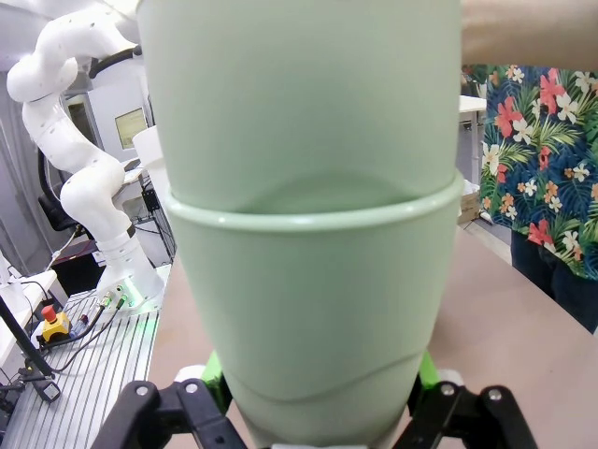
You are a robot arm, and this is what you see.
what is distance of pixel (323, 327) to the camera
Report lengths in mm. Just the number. 71
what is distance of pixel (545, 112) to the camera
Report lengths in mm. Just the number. 452
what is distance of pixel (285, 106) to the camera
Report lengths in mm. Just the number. 53
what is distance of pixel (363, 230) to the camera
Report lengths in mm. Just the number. 61
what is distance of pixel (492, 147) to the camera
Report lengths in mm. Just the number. 634
